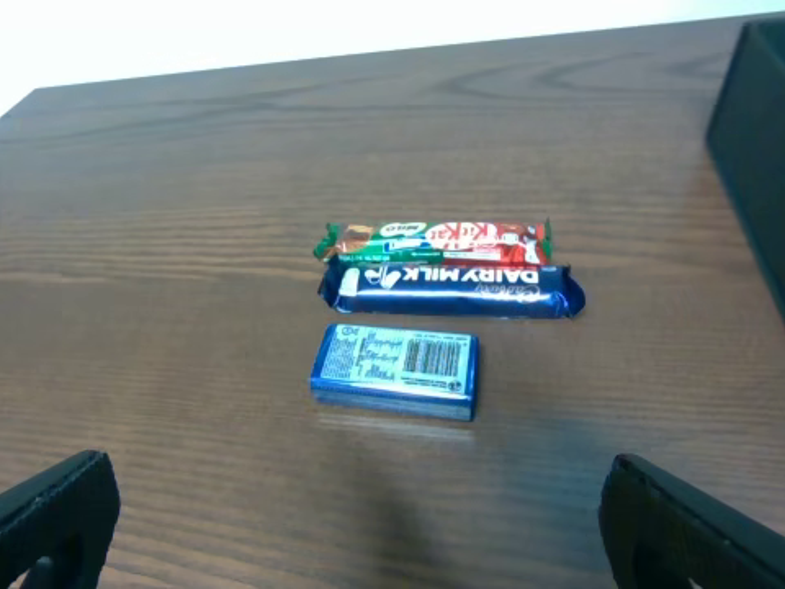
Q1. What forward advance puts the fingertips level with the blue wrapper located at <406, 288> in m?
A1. 0.195 m

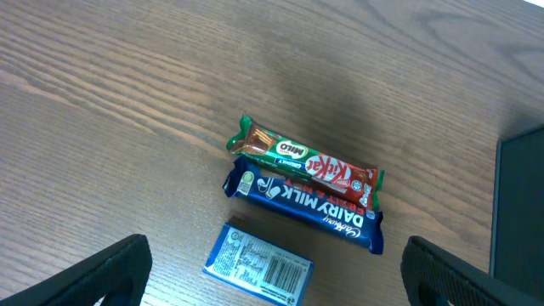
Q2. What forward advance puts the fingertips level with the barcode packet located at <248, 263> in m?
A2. 0.077 m

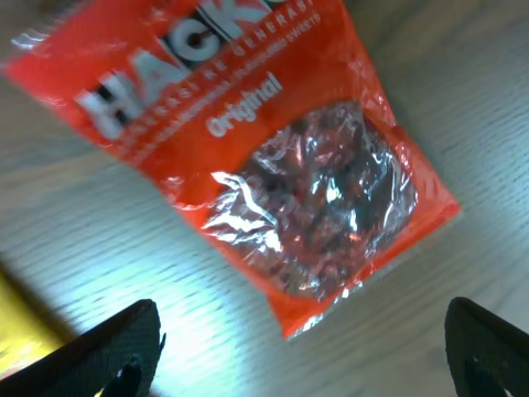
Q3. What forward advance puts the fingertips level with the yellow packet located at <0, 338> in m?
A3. 0.036 m

